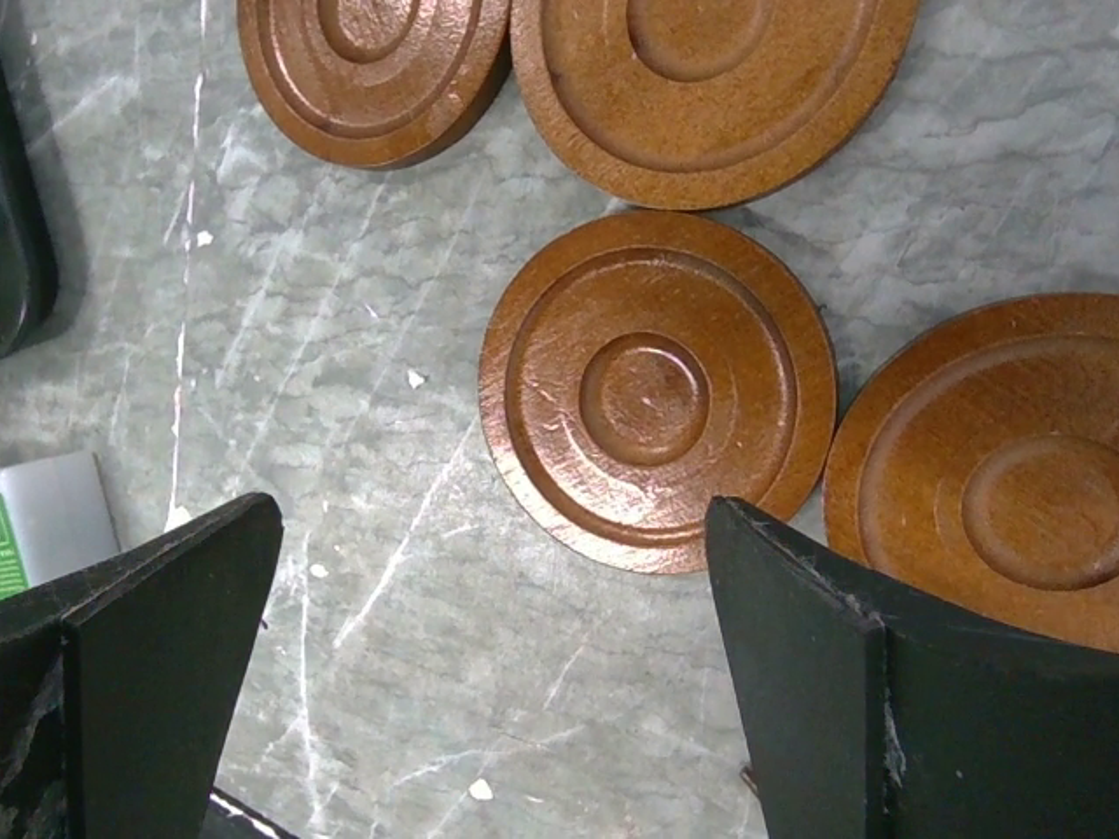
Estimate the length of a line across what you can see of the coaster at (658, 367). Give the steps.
Real size ≈ 10.9 cm
Edge pixels: (505, 478), (808, 297)
Size in pixels = √((808 - 505)² + (478 - 297)²) = 353 px
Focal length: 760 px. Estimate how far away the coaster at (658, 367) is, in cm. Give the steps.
Depth = focal length × real size / size in pixels = 760 × 10.9 / 353 = 23.5 cm
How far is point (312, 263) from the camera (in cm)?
28.4
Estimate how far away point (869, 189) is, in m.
0.202
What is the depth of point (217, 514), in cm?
12.9
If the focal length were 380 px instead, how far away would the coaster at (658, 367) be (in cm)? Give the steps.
Depth = focal length × real size / size in pixels = 380 × 10.9 / 353 = 11.7 cm
